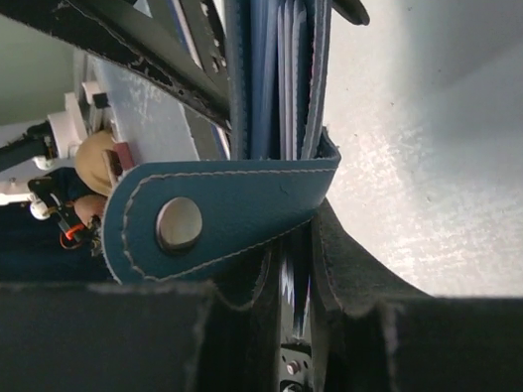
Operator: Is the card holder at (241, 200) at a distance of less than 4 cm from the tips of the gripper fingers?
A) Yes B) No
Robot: B)
